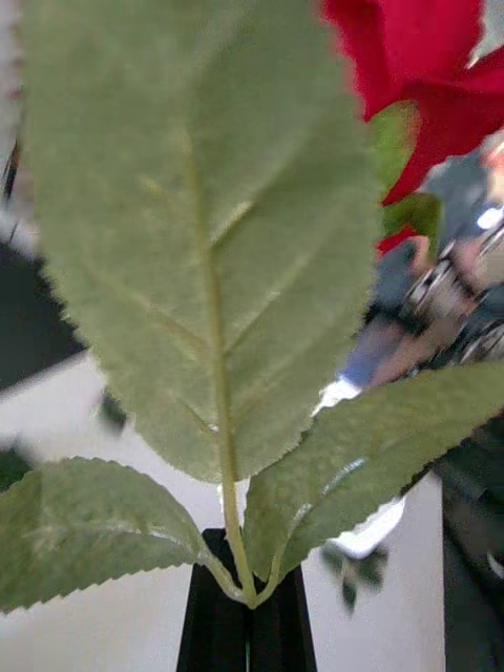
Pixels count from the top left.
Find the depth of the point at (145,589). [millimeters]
About 472 mm.
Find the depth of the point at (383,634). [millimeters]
About 582 mm.
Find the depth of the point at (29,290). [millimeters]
About 760 mm.
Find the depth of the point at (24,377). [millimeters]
About 609 mm.
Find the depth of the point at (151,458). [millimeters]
About 614 mm.
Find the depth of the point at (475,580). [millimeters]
About 1919 mm.
